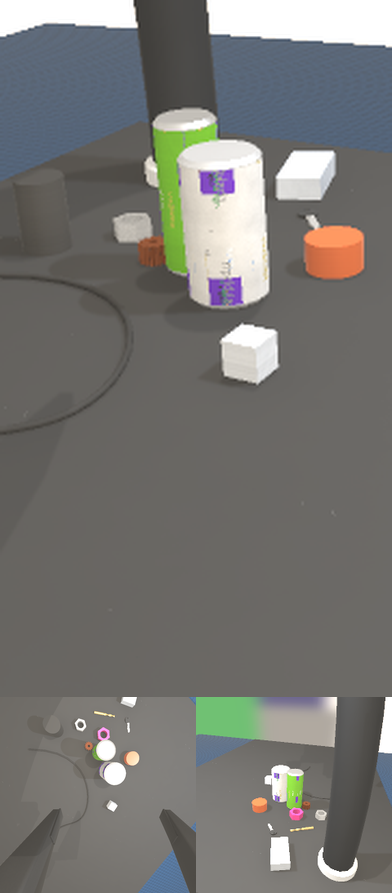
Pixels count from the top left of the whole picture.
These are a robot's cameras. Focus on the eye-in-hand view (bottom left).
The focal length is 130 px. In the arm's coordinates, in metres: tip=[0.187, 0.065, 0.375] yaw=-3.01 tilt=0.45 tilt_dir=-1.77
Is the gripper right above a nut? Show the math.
Nut: at (105, 731)
Where the gripper would land: (88, 772)
Error right in the image ≈ 0.058 m
Error up in the image ≈ 0.139 m
Image right, in the arm's axes = (cos(yaw), sin(yaw)) = (cos(-3.01), sin(-3.01)) = (-0.991, -0.131)
Image up, in the arm's axes = (-sin(yaw), cos(yaw)) = (0.131, -0.991)
Move = error right * image right + error up * image up = 0.058 * (-0.991, -0.131) + 0.139 * (0.131, -0.991) = (-0.039, -0.145) m
Target = tip + move = (0.187, 0.065) + (-0.039, -0.145) = (0.148, -0.080) m
Distance to move = sqrt((-0.039)^2 + (-0.145)^2) = 0.150 m
Lined up (within 0.02 m)? 0.150 >= 0.02, so no
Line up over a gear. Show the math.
Gear: at (90, 745)
Where the gripper would land: (88, 772)
Error right in the image ≈ 0.006 m
Error up in the image ≈ 0.091 m
Image right, in the arm's axes = (cos(yaw), sin(yaw)) = (cos(-3.01), sin(-3.01)) = (-0.991, -0.131)
Image up, in the arm's axes = (-sin(yaw), cos(yaw)) = (0.131, -0.991)
Move = error right * image right + error up * image up = 0.006 * (-0.991, -0.131) + 0.091 * (0.131, -0.991) = (0.006, -0.091) m
Target = tip + move = (0.187, 0.065) + (0.006, -0.091) = (0.193, -0.026) m
Distance to move = sqrt(0.006^2 + (-0.091)^2) = 0.091 m
Lined up already (within 0.02 m)? 0.091 >= 0.02, so no
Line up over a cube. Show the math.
Cube: at (112, 805)
Where the gripper would land: (88, 772)
Error right in the image ≈ 0.086 m
Error up in the image ≈ -0.127 m
Image right, in the arm's axes = (cos(yaw), sin(yaw)) = (cos(-3.01), sin(-3.01)) = (-0.991, -0.131)
Image up, in the arm's axes = (-sin(yaw), cos(yaw)) = (0.131, -0.991)
Move = error right * image right + error up * image up = 0.086 * (-0.991, -0.131) + (-0.127) * (0.131, -0.991) = (-0.102, 0.115) m
Target = tip + move = (0.187, 0.065) + (-0.102, 0.115) = (0.085, 0.180) m
Distance to move = sqrt((-0.102)^2 + 0.115^2) = 0.154 m
Lined up already (within 0.02 m)? 0.154 >= 0.02, so no
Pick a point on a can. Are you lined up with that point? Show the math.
Can: at (112, 772)
Where the gripper would land: (88, 772)
Error right in the image ≈ 0.062 m
Error up in the image ≈ 0.009 m
Image right, in the arm's axes = (cos(yaw), sin(yaw)) = (cos(-3.01), sin(-3.01)) = (-0.991, -0.131)
Image up, in the arm's axes = (-sin(yaw), cos(yaw)) = (0.131, -0.991)
Move = error right * image right + error up * image up = 0.062 * (-0.991, -0.131) + 0.009 * (0.131, -0.991) = (-0.060, -0.017) m
Target = tip + move = (0.187, 0.065) + (-0.060, -0.017) = (0.127, 0.048) m
Distance to move = sqrt((-0.060)^2 + (-0.017)^2) = 0.062 m
Lined up (within 0.02 m)? 0.062 >= 0.02, so no
